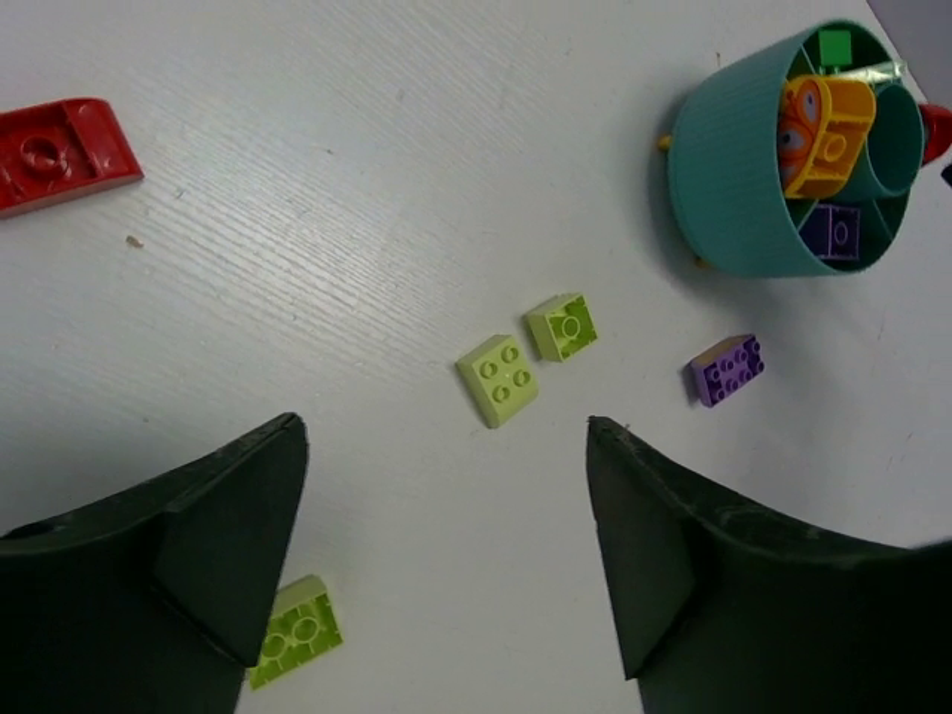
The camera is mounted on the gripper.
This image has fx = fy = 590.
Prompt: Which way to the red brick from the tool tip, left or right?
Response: Left for the red brick.

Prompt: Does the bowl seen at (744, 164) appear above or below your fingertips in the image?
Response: In the image, the bowl seen at (744, 164) is above the fingertips.

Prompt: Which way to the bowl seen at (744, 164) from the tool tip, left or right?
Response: Right for the bowl.

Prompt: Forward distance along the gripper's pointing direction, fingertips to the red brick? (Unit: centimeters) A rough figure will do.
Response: Approximately 12cm.

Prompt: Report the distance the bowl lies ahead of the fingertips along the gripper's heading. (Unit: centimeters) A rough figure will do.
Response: About 22cm, forward only.

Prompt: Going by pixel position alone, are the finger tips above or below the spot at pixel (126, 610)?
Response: The finger tips appear above the spot at pixel (126, 610) in the photo.

